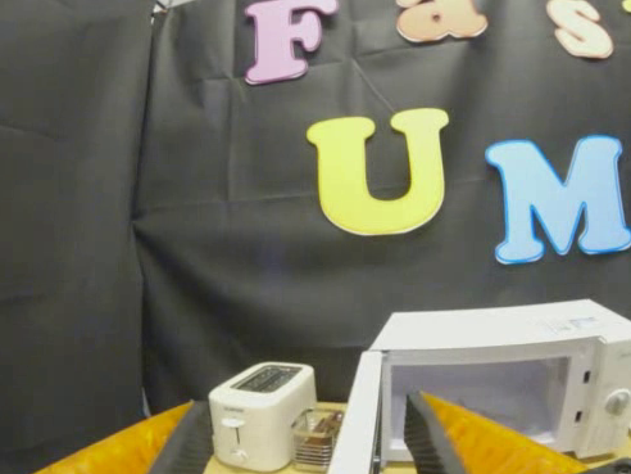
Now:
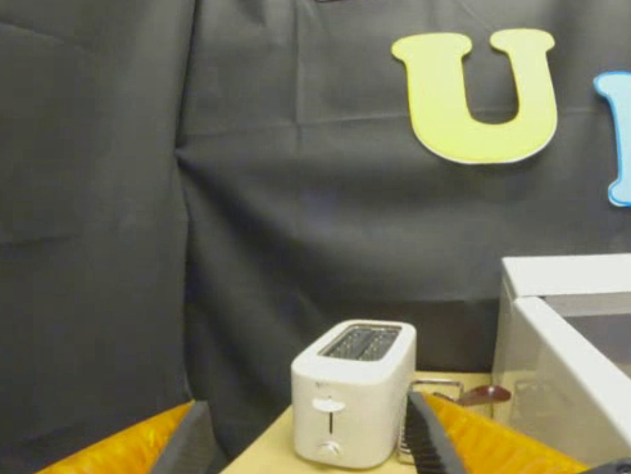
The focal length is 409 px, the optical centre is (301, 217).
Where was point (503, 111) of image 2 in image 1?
[398, 187]
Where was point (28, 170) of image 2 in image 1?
[13, 245]
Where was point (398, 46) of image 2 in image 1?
[312, 131]
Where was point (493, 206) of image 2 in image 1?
[390, 268]
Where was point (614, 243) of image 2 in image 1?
[502, 296]
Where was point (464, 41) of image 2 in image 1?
[368, 124]
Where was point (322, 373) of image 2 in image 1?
[230, 400]
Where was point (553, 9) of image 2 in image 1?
[455, 82]
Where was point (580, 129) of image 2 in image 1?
[471, 196]
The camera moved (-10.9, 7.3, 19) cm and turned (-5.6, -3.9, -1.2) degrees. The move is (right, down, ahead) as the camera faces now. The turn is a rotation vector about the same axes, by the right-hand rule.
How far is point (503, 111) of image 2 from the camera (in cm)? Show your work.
Same point in image 1: (398, 187)
Lens distortion: too large to triangulate
Depth by eye ≈ 73.7 cm
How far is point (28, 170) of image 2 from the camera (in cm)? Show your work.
Same point in image 1: (13, 245)
Lens distortion: too large to triangulate
Depth by eye ≈ 57.8 cm
